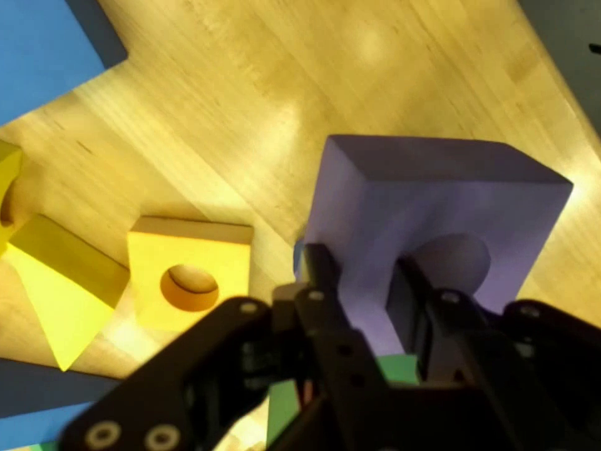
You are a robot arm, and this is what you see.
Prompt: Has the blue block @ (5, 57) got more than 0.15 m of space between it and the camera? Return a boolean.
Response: true

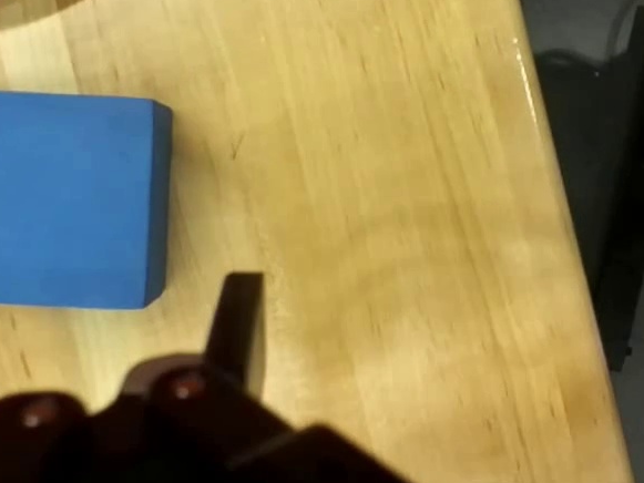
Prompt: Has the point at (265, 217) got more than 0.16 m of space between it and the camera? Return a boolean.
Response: true

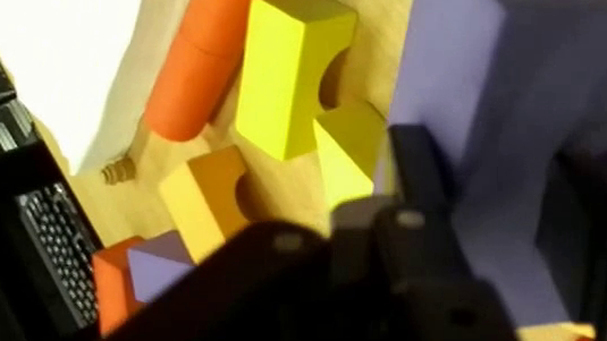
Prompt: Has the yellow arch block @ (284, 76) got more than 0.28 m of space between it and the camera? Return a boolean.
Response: true

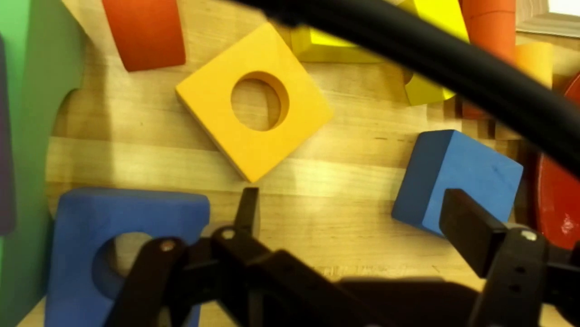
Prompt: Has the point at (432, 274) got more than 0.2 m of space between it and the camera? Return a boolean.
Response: true

